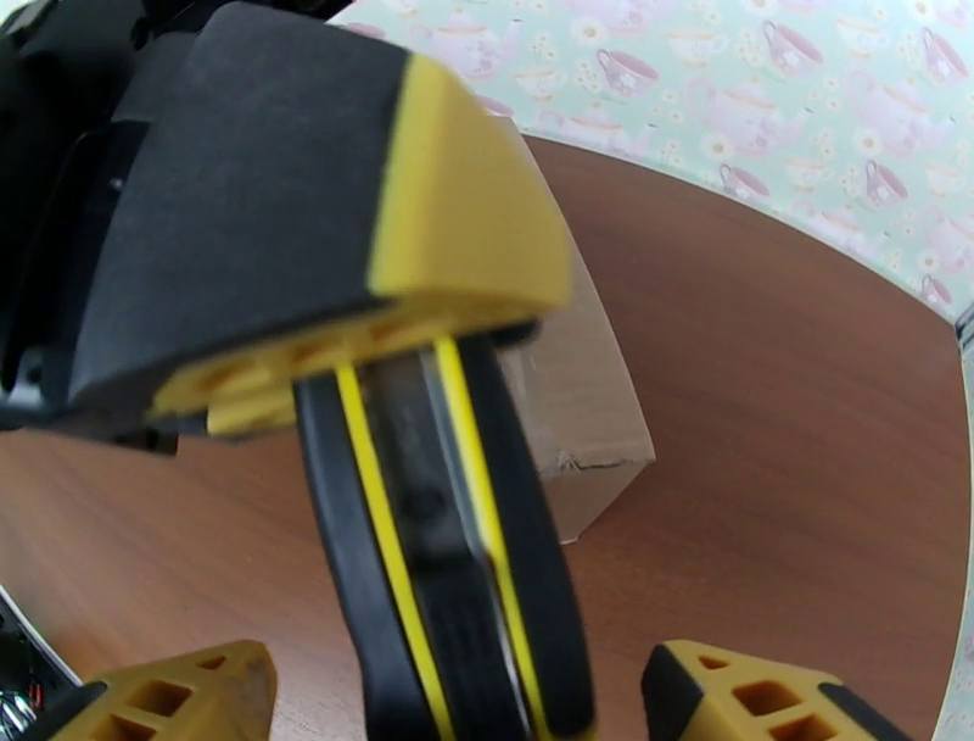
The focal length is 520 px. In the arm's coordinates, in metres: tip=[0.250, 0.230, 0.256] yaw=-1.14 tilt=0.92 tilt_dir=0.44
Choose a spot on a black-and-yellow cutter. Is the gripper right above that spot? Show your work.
Black-and-yellow cutter: pixel (438, 547)
Where the gripper would land: (480, 662)
Offset right in the picture ~ -0.005 m
Offset up in the picture ~ 0.017 m
Picture right, in the arm's axes = (cos(yaw), sin(yaw)) = (cos(-1.14), sin(-1.14)) = (0.418, -0.909)
Picture up, in the arm's axes = (-sin(yaw), cos(yaw)) = (0.909, 0.418)
Move = offset right * picture right + offset up * picture up = -0.005 * (0.418, -0.909) + 0.017 * (0.909, 0.418) = (0.013, 0.012) m
Target = tip + move = (0.250, 0.230) + (0.013, 0.012) = (0.263, 0.242) m
Length of the move = sqrt(0.013**2 + 0.012**2) = 0.018 m
Lined up (within 0.02 m)? 0.018 < 0.02, so yes
